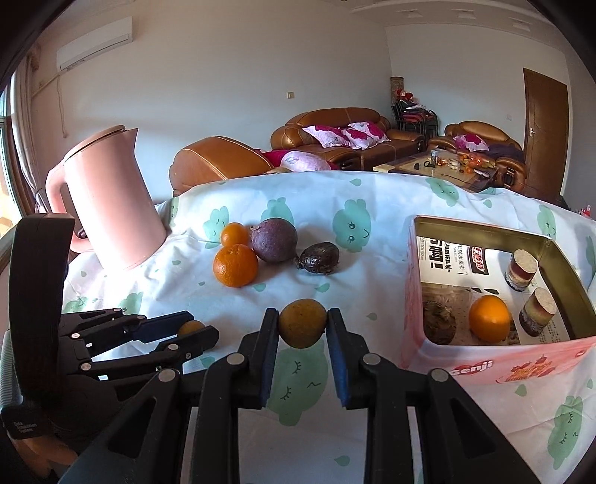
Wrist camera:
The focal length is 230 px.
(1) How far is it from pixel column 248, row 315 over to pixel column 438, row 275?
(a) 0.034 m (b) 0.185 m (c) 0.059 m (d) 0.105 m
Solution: (b)
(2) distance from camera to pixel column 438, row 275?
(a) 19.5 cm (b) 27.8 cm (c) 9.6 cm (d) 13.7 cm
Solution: (a)
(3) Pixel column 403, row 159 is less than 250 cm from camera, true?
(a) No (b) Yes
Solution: (b)
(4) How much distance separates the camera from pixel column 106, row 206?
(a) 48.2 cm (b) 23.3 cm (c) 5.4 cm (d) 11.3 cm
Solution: (b)
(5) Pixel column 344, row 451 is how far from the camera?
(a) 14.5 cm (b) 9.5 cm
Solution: (b)
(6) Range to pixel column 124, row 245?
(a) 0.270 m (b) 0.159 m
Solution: (a)
